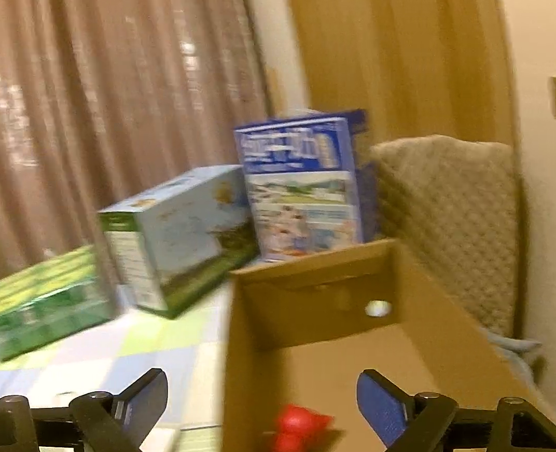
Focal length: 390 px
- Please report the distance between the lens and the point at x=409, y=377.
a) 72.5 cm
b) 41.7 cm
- b)
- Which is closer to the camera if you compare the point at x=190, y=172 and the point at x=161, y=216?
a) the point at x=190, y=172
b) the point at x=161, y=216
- b)
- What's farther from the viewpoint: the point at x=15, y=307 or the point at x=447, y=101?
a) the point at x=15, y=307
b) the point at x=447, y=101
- b)
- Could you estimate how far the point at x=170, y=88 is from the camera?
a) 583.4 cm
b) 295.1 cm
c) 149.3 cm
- c)
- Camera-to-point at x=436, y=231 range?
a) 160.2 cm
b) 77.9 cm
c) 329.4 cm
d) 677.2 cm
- b)
